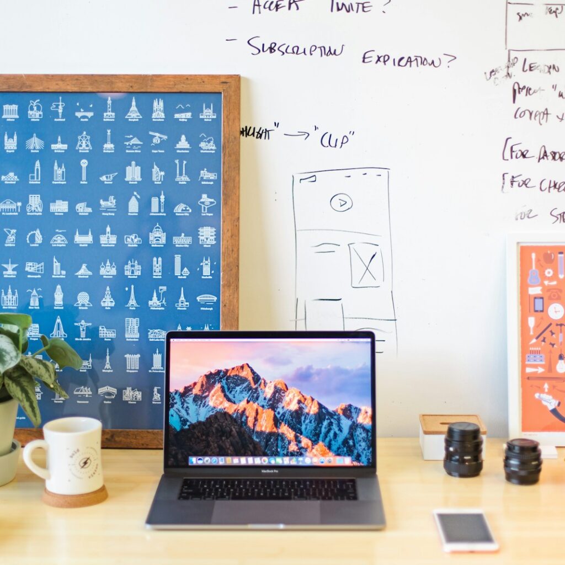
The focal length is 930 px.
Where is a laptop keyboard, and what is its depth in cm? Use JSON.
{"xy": [268, 489], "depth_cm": 144.5}
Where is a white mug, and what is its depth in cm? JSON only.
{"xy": [69, 455], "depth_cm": 140.8}
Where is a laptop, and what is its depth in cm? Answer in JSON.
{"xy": [269, 432], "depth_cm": 150.5}
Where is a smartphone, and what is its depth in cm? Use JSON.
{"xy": [464, 530], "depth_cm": 131.8}
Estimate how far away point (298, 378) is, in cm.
151.8
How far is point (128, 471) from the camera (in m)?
1.54
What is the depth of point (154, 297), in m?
1.65
